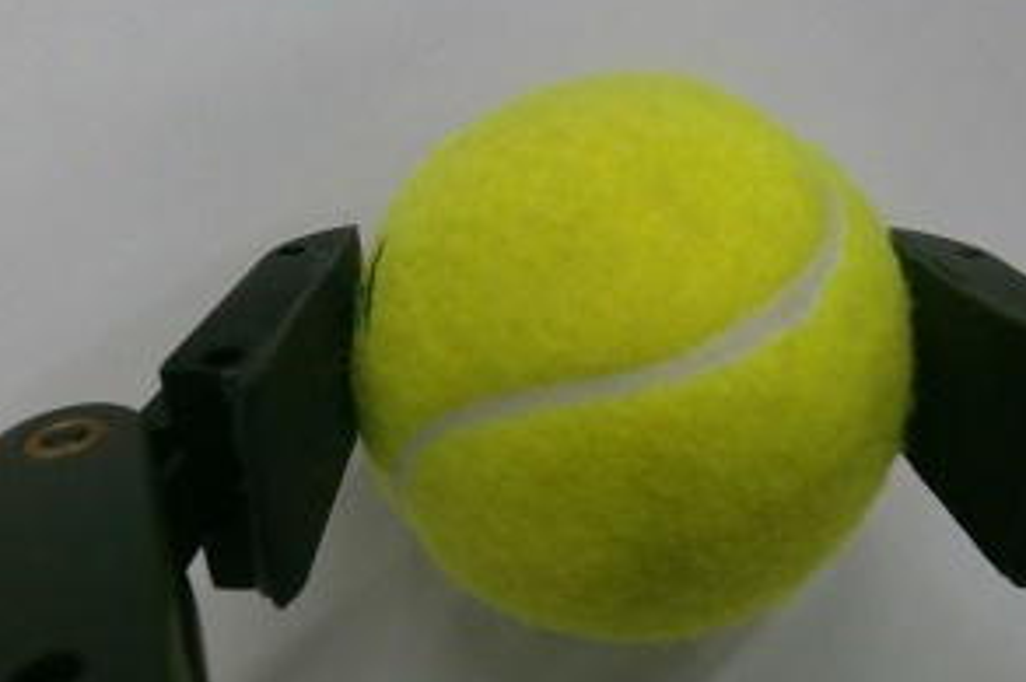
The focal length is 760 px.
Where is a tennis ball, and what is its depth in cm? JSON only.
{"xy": [635, 337], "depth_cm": 5.9}
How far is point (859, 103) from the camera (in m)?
0.159
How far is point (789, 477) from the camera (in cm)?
6.5
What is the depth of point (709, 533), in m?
0.066
